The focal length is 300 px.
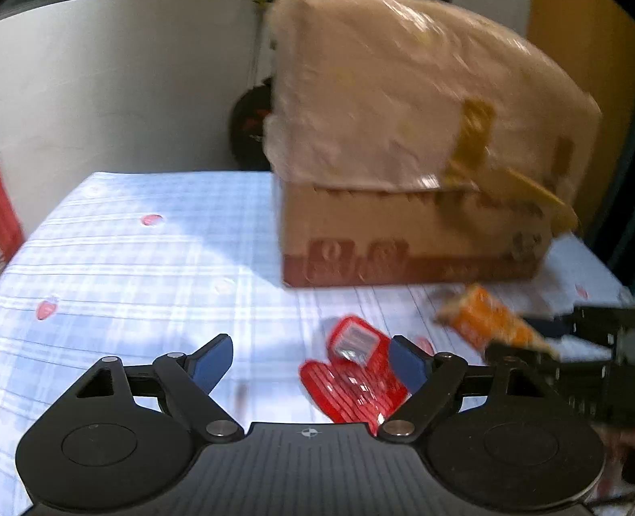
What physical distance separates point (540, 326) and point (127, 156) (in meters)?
1.248

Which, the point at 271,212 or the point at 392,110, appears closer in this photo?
the point at 392,110

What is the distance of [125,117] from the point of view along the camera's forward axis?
0.850 meters

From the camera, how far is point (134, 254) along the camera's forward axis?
0.846 feet

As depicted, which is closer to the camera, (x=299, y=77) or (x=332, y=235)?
(x=299, y=77)

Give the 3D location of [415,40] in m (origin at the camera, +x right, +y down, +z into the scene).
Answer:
(0.056, -0.124, 0.132)

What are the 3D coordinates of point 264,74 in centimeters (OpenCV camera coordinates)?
(-25.6, -92.0, 128.9)

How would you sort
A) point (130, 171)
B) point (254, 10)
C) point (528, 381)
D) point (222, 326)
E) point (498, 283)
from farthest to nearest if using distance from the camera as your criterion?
point (254, 10)
point (130, 171)
point (498, 283)
point (222, 326)
point (528, 381)

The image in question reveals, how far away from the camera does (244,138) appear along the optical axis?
1255 millimetres

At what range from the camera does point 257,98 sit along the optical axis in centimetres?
112.1

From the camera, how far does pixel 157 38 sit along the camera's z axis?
0.793 metres

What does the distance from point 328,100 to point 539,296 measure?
303 millimetres

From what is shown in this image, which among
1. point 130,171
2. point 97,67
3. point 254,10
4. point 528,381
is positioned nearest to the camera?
point 528,381

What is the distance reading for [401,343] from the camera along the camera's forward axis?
125mm

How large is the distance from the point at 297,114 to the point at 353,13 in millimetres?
69

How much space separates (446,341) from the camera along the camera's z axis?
8.55 inches

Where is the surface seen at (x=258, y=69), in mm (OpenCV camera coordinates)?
(-289, -954, 1286)

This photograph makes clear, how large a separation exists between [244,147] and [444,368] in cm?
135.6

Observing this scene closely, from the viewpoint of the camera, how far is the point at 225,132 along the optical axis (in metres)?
1.334

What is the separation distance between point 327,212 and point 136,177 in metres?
0.373

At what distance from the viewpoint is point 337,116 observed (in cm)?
16.0

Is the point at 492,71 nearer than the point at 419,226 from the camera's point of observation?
Yes

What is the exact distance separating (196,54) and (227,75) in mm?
217
